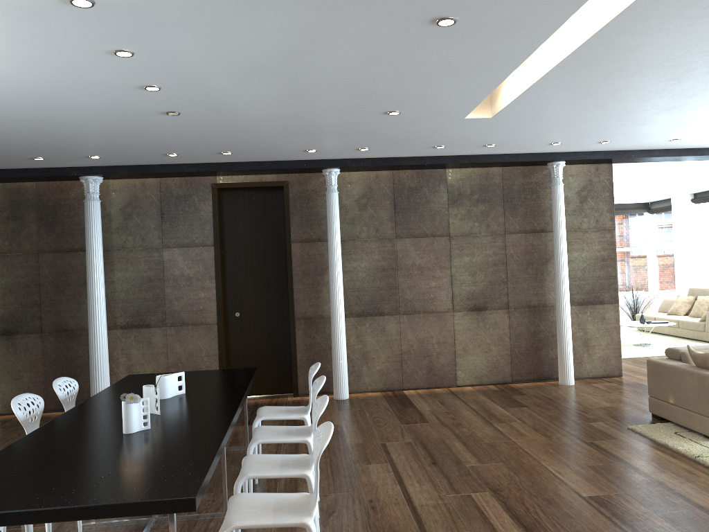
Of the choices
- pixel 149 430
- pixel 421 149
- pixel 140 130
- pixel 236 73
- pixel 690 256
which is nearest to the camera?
pixel 149 430

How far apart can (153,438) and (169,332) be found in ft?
15.1

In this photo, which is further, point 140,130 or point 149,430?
point 140,130

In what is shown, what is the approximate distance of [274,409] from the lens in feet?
17.3

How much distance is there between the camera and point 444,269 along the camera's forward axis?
813cm

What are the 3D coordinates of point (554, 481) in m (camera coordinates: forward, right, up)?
(4.50, 1.46, -1.58)

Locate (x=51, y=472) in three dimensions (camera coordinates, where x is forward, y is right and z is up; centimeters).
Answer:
(289, -142, -97)

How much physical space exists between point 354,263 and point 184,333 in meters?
2.36

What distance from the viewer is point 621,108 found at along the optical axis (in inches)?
224

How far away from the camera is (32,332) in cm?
769

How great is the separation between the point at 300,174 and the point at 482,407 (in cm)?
368

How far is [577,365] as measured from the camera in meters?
8.27

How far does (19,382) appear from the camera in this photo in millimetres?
7669

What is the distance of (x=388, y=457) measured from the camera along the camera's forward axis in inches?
207

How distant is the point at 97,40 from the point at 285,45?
3.52 ft

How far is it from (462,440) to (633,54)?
3.51 metres

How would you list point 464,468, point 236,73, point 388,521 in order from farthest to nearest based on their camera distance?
1. point 464,468
2. point 236,73
3. point 388,521

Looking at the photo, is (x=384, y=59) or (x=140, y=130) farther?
(x=140, y=130)

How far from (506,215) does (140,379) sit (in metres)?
5.09

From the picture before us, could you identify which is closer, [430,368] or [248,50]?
[248,50]

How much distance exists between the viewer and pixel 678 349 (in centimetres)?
601

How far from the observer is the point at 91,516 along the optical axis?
2435 millimetres

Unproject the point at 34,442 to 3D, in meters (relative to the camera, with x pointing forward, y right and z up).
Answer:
(3.45, -1.79, -0.99)
